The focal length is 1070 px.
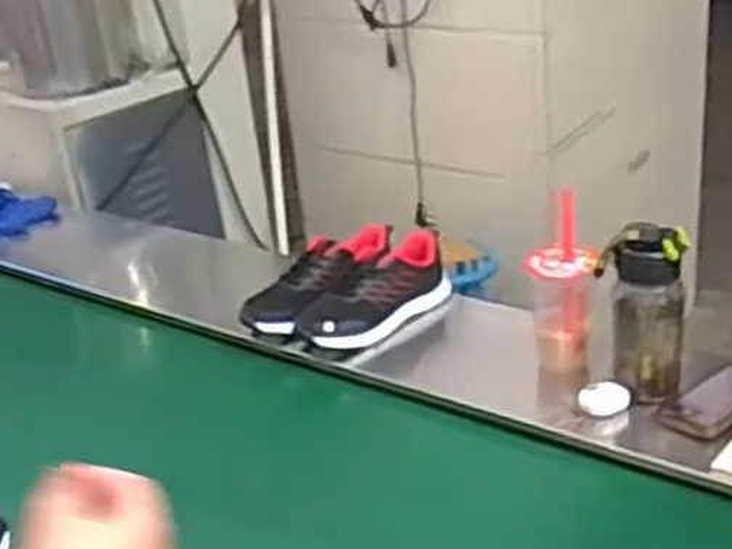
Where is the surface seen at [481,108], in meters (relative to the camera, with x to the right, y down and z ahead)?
(0.238, -0.341, 2.242)

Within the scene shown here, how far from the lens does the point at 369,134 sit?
2439 millimetres

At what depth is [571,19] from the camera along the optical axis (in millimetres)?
2120

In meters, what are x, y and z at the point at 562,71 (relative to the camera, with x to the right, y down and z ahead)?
(0.386, -0.394, 2.134)

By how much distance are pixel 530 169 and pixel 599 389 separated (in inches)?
41.63

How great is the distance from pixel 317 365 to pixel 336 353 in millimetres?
30

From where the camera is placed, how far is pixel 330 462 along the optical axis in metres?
1.380

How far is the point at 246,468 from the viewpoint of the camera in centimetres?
149.3

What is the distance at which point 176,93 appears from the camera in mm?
2219

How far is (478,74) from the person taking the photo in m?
2.218

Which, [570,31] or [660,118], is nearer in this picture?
[570,31]

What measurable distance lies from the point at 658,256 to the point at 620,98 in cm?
124.1

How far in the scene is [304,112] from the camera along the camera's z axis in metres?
2.550

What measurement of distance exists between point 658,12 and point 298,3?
0.787 metres

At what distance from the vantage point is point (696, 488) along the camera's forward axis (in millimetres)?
1061

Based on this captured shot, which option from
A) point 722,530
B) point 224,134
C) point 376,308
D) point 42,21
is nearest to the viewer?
point 722,530

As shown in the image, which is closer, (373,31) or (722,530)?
(722,530)

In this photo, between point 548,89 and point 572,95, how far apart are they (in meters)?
0.067

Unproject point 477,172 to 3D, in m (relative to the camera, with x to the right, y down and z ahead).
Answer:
(0.236, -0.215, 2.295)

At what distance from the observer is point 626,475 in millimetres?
1099

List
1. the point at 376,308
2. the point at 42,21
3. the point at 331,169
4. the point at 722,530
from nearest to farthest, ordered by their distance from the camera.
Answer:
the point at 722,530 → the point at 376,308 → the point at 42,21 → the point at 331,169

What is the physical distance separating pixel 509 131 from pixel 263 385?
957 mm

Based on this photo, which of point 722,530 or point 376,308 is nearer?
point 722,530
